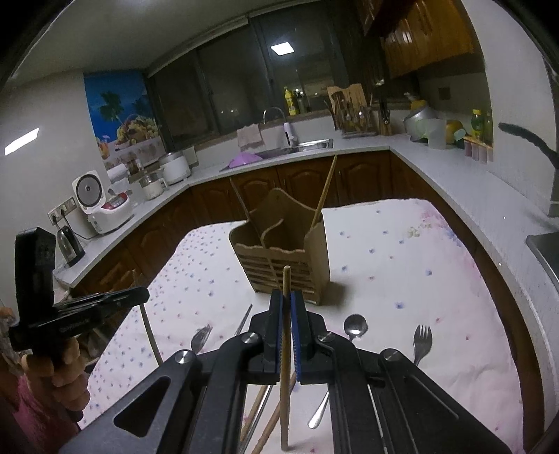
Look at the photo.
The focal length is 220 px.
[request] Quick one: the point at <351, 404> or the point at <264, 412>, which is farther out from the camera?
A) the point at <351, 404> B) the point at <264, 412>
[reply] B) the point at <264, 412>
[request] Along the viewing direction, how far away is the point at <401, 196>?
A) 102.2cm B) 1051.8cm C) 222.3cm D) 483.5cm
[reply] A) 102.2cm
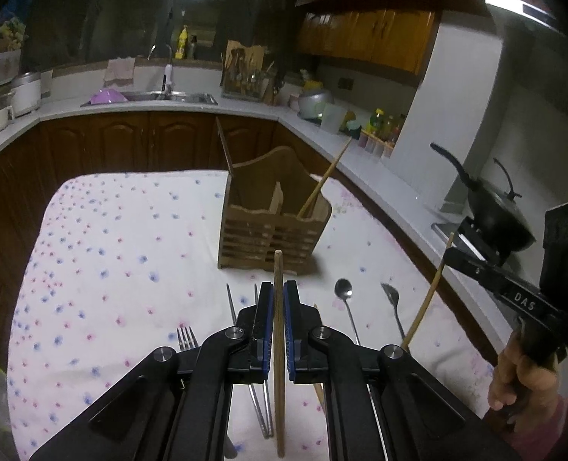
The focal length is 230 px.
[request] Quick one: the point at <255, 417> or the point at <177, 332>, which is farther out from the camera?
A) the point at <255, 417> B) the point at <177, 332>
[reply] B) the point at <177, 332>
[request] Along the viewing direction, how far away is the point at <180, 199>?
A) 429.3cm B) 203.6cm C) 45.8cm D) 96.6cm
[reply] C) 45.8cm
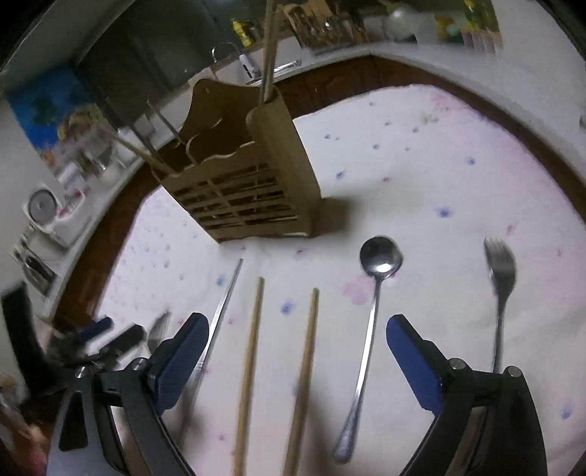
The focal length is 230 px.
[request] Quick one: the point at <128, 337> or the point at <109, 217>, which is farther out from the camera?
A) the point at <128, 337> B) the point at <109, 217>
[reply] B) the point at <109, 217>
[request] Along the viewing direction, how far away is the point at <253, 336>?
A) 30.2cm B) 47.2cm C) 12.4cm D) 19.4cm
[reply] D) 19.4cm
